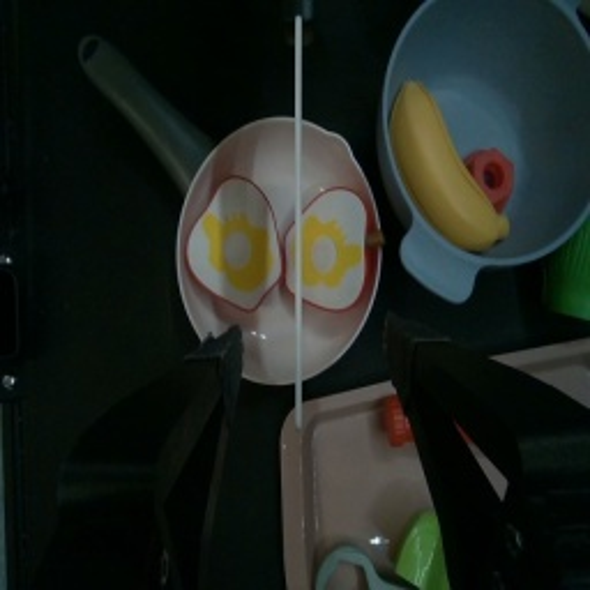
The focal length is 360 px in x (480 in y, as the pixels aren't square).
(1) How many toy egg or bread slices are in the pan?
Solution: There are two in the pan.
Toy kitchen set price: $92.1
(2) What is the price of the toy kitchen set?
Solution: $92.1
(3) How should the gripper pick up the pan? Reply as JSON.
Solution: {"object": "pan", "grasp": "by the handle", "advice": "keep it level so the contents don't slide out"}
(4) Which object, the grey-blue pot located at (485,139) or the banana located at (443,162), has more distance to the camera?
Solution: the grey-blue pot
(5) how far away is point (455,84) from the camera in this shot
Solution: 23.1 cm
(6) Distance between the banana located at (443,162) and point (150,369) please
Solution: 19.3 cm
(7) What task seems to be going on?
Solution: Handling toy food and cookware
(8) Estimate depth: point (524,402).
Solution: 8.1 cm
